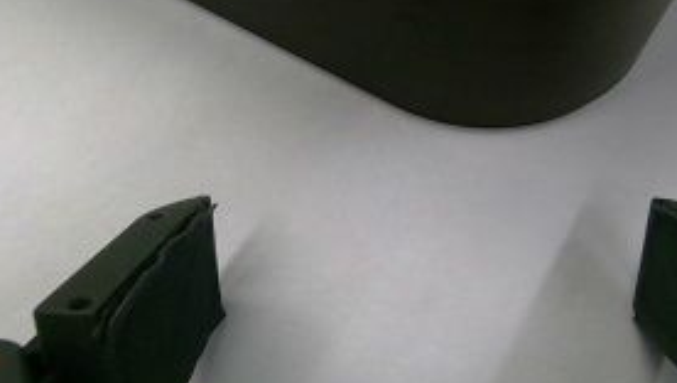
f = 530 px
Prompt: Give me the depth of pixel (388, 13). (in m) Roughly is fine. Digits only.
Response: 0.10

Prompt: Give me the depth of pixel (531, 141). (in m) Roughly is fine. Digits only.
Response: 0.12

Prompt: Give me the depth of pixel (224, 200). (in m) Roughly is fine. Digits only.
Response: 0.11

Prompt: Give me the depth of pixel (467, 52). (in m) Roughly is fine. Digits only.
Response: 0.10

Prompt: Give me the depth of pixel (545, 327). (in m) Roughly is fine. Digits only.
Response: 0.10

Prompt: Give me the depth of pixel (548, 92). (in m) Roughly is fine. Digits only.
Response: 0.11

